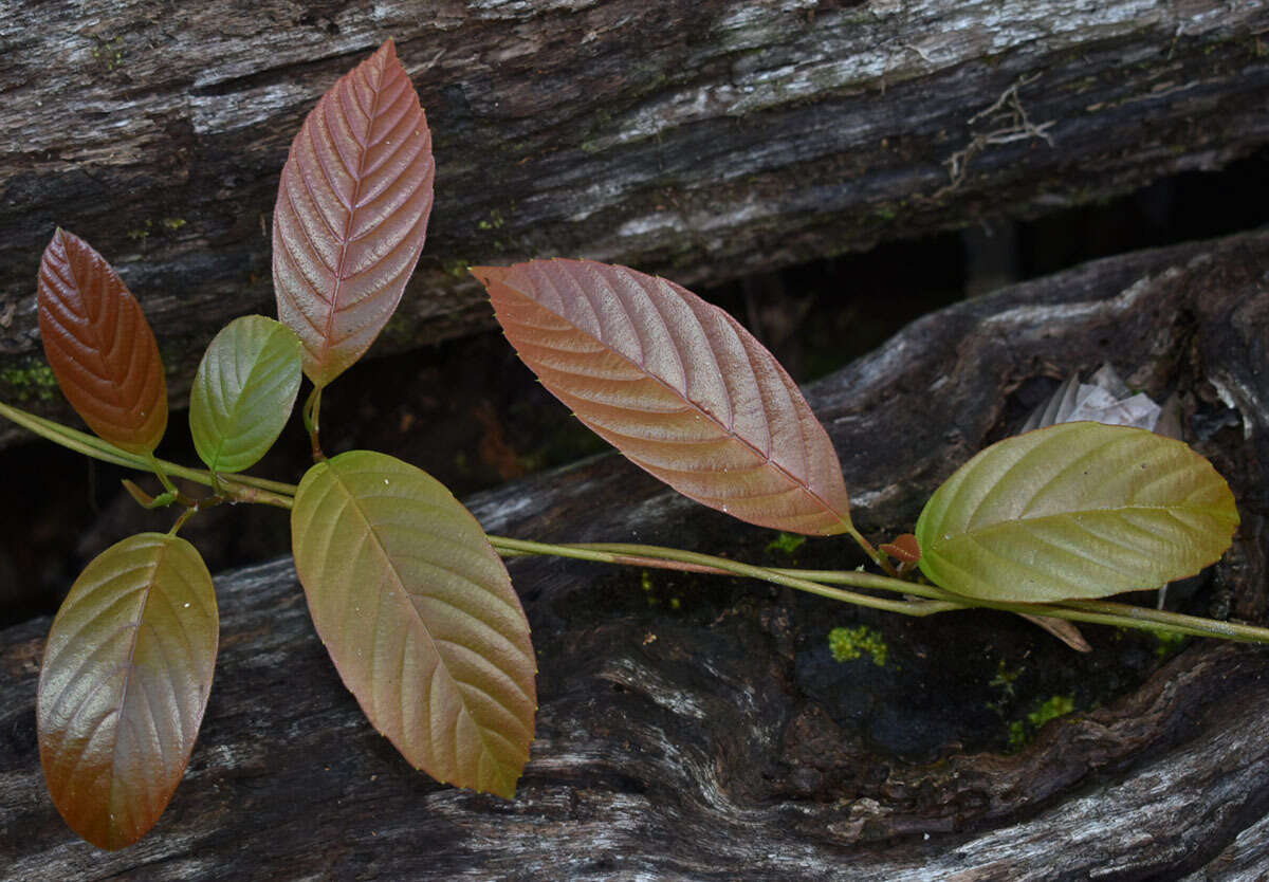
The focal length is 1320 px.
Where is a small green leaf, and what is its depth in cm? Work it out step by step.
Location: (418, 618)
Edges: (334, 458), (509, 795)
Span in pixels = sqrt((509 - 334)^2 + (795 - 458)^2) = 380 px
Real span ≈ 7.2 cm
Distance from the camera = focal length * real span / span in pixels = 1320 * 7.2 / 380 = 25.0 cm
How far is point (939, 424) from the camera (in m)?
0.302
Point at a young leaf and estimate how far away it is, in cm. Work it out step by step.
Location: (673, 389)
Edges: (472, 268), (848, 514)
Span in pixels = sqrt((848 - 472)^2 + (514 - 268)^2) = 449 px
Real span ≈ 9.1 cm
Distance from the camera = focal length * real span / span in pixels = 1320 * 9.1 / 449 = 26.8 cm
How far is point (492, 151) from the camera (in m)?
0.311
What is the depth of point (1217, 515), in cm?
25.7
